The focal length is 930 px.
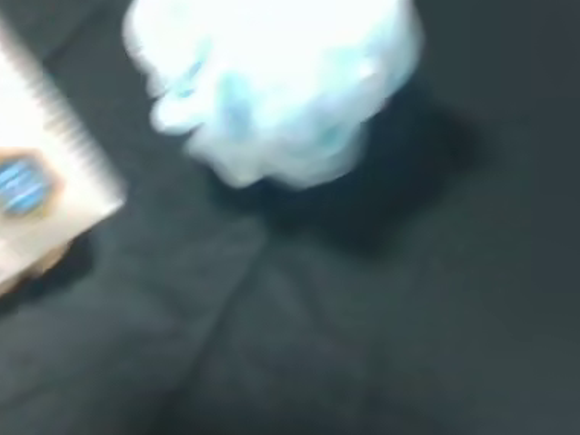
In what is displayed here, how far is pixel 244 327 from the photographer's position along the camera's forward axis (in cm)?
47.5

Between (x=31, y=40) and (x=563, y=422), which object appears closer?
(x=563, y=422)

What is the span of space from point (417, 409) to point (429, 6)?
305 millimetres

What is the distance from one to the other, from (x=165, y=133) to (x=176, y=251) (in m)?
0.093

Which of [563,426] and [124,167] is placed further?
[124,167]

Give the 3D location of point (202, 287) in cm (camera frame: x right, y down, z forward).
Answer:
(-4.6, 3.7, 49.4)

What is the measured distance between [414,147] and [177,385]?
200 mm

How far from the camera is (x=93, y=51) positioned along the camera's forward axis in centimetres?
62.9

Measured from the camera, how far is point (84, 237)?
52.3 centimetres

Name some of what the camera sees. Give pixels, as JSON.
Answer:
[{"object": "pale-blue bath pouf", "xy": [277, 48]}]

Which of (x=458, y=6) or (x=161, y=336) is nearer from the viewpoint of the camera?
(x=161, y=336)

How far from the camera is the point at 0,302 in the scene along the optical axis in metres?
0.498

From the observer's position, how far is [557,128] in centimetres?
54.6

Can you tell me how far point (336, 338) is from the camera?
46.6 centimetres

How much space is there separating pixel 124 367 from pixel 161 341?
0.022 metres

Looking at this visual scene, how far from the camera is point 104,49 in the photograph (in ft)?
2.066

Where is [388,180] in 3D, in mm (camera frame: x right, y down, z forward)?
(56, -21, 531)

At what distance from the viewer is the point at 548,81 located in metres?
0.572
